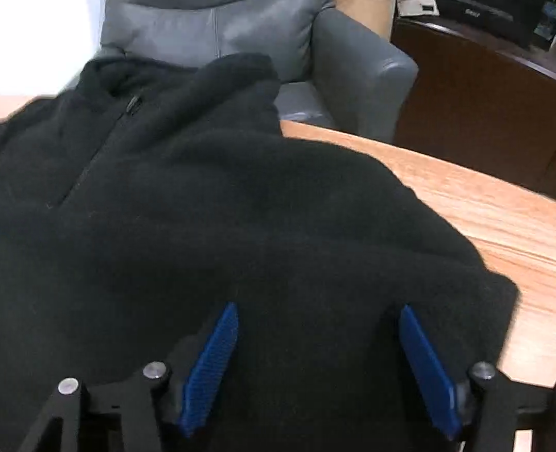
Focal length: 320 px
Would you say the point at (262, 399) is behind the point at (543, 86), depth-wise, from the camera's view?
No.
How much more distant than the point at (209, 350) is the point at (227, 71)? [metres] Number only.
0.128
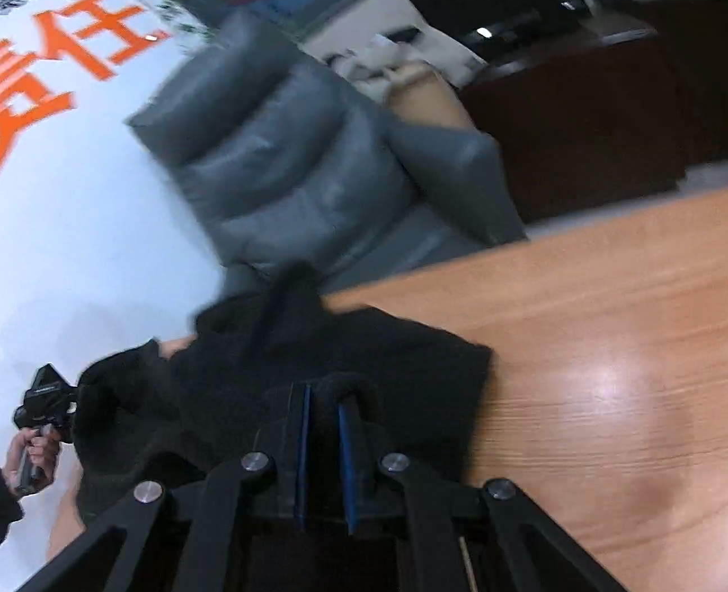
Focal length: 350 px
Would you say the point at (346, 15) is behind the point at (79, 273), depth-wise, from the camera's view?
Yes.
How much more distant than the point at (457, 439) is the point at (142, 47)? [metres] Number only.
0.733
